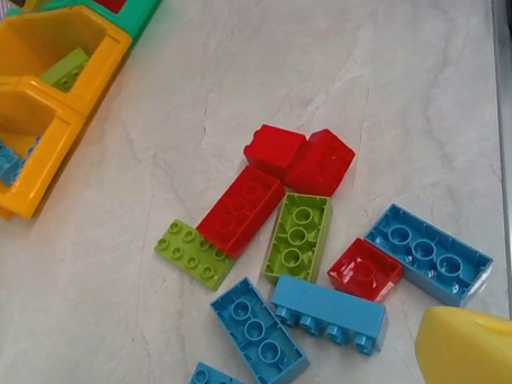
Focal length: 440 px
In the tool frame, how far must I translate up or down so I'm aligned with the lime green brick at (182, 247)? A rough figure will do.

down: 14cm

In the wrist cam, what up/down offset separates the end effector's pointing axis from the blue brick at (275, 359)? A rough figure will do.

down: 15cm

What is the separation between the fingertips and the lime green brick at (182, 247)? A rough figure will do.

25cm

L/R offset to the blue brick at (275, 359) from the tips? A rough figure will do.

right: 5cm

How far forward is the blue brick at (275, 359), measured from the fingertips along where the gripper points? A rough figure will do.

12cm

